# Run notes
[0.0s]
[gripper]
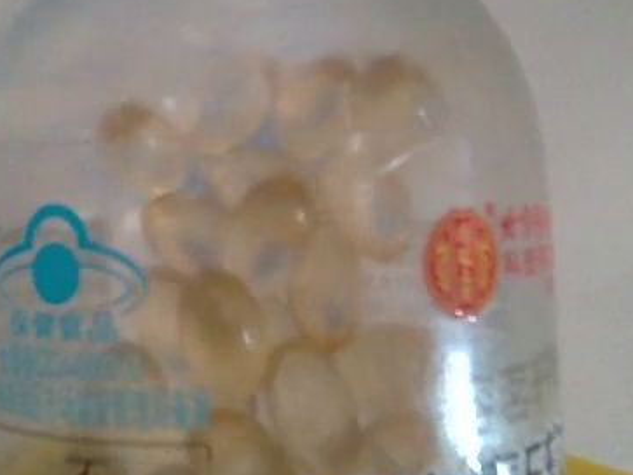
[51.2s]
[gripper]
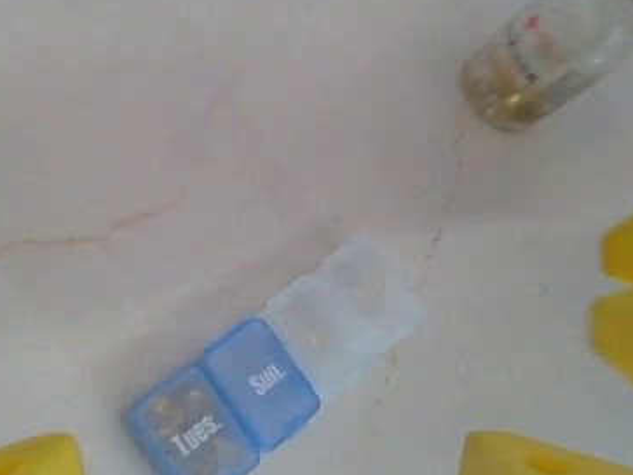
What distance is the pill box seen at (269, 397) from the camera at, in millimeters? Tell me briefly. It's roughly 228 millimeters from the lens.
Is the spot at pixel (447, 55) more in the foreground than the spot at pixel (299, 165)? No.
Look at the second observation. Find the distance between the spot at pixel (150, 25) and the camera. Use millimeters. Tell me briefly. It's about 288 millimeters away.
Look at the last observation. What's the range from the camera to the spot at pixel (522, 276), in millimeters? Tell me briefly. 332 millimeters.
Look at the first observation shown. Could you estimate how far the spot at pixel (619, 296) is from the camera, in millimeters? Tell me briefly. I'd estimate 208 millimeters.
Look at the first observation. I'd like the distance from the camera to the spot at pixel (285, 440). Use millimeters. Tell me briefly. 55 millimeters or so.
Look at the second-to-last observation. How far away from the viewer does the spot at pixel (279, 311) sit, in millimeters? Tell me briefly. Approximately 58 millimeters.
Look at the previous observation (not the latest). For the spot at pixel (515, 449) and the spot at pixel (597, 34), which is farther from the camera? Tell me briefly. The spot at pixel (597, 34) is farther.
